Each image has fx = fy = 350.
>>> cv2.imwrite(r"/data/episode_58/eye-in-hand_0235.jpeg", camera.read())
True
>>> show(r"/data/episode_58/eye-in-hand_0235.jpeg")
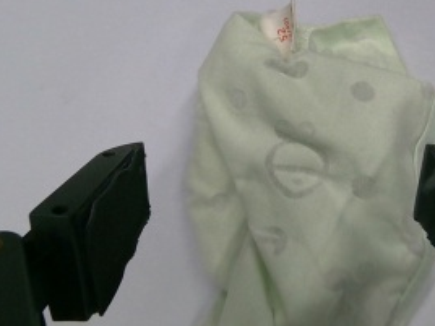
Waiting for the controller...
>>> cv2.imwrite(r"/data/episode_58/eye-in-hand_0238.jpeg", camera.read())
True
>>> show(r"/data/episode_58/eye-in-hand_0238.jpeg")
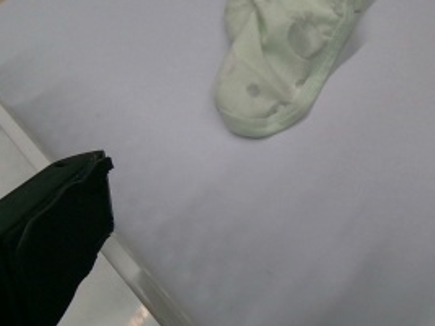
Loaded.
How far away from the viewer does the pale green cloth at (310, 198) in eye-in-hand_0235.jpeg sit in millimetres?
120

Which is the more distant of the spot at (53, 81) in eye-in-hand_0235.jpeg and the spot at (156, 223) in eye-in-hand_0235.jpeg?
spot at (53, 81) in eye-in-hand_0235.jpeg

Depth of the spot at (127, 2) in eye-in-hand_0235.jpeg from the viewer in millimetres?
228

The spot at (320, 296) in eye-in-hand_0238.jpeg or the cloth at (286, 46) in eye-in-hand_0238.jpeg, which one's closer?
spot at (320, 296) in eye-in-hand_0238.jpeg

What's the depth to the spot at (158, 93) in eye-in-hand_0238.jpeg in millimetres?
265

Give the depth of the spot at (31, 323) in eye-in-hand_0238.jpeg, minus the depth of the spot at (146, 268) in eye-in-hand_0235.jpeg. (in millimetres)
-90

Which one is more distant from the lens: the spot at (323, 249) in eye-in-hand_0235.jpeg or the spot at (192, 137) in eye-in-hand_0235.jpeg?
spot at (192, 137) in eye-in-hand_0235.jpeg

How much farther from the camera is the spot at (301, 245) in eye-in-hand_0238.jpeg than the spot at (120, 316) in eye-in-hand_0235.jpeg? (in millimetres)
30

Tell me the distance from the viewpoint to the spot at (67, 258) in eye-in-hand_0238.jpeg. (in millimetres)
77

